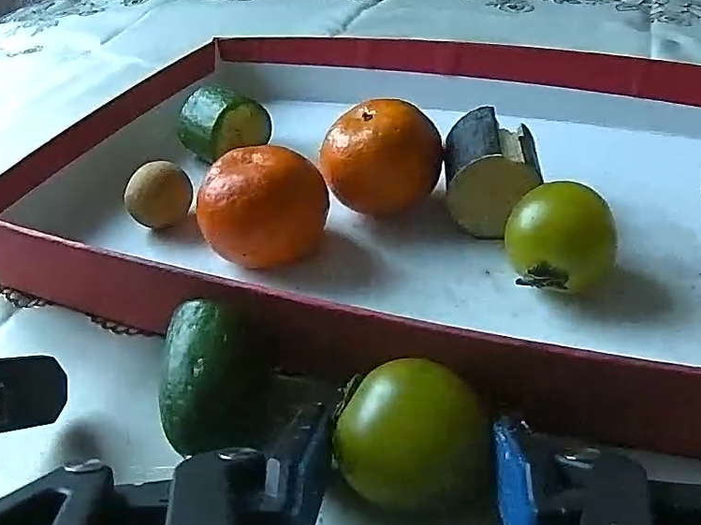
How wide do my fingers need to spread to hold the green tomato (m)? 0.034 m or so.
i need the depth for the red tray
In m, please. 0.157 m or so.
